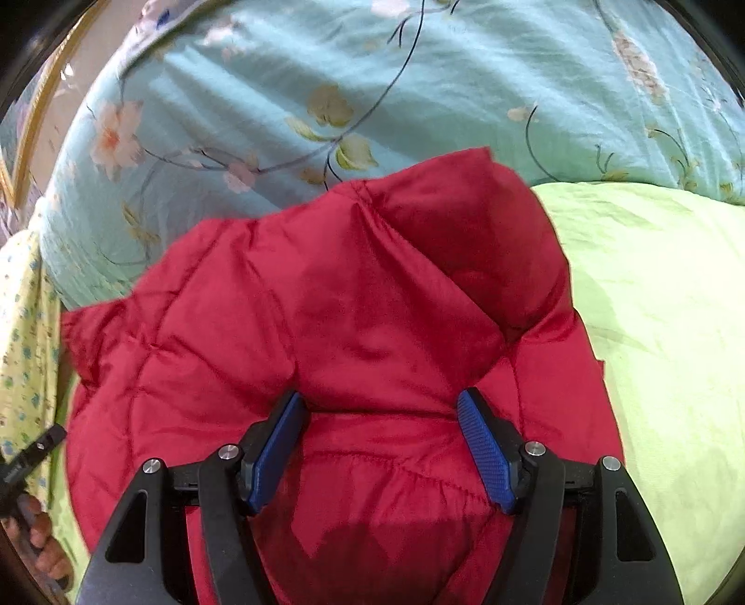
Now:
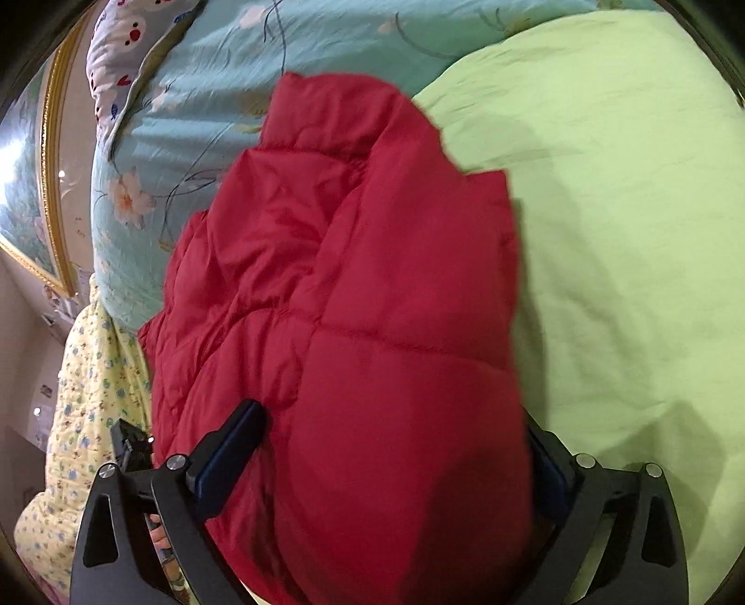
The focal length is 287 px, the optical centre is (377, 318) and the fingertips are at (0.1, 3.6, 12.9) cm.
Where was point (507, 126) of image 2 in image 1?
[591, 289]
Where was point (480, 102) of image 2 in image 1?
[571, 244]
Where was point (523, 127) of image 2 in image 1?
[604, 298]
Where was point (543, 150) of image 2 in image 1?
[618, 334]
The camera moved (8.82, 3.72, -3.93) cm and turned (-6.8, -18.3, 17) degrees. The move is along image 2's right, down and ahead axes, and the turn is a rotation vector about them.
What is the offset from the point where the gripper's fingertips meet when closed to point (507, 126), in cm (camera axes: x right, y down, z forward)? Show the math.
Match in image 1: (591, 289)
Lens distortion: too large to triangulate
Estimated depth ≈ 13.4 cm
Right of the camera ≈ 8.0 cm
Down from the camera ≈ -11.8 cm
From the fingertips = (right, down, depth) - fingertips = (8.0, -11.8, 13.4) - (0.1, 3.6, 12.9) = (7.9, -15.4, 0.5) cm
Would closing now pinch that exact spot? no
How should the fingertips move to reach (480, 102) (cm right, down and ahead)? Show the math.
Match in image 1: (571, 244)
Lens distortion: too large to triangulate
Estimated depth ≈ 15.1 cm
Right of the camera ≈ 7.4 cm
Down from the camera ≈ -15.4 cm
From the fingertips = (right, down, depth) - fingertips = (7.4, -15.4, 15.1) - (0.1, 3.6, 12.9) = (7.3, -19.0, 2.2) cm
Would closing now pinch that exact spot? no
